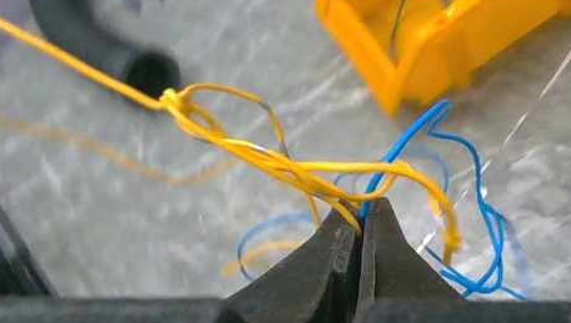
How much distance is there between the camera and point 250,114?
1.453 ft

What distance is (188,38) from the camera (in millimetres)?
512

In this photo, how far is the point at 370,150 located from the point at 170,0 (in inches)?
10.96

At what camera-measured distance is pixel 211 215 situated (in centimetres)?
42.2

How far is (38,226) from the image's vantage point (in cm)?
50.2

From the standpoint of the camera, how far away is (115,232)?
459 mm

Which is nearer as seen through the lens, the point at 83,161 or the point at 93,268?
the point at 93,268

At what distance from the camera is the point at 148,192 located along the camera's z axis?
46.0cm

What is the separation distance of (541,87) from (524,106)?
0.018 meters

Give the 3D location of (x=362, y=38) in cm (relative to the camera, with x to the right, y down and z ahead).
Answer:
(5.3, -8.4, 36.2)

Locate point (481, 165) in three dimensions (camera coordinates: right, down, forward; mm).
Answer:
(127, 3, 336)

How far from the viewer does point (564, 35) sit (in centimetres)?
34.1

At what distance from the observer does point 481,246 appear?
0.317m

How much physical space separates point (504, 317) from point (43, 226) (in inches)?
20.28

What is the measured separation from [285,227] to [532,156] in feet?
0.573

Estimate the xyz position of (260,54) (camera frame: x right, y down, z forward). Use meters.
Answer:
(-0.019, -0.090, 0.463)

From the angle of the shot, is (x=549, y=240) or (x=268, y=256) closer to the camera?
(x=549, y=240)

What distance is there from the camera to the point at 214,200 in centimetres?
42.5

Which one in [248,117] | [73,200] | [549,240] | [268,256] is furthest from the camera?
[73,200]

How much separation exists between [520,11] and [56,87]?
0.440 m

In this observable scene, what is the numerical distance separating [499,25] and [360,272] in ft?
0.943

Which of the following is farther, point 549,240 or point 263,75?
point 263,75

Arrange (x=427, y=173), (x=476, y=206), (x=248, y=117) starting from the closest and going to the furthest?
(x=476, y=206), (x=427, y=173), (x=248, y=117)
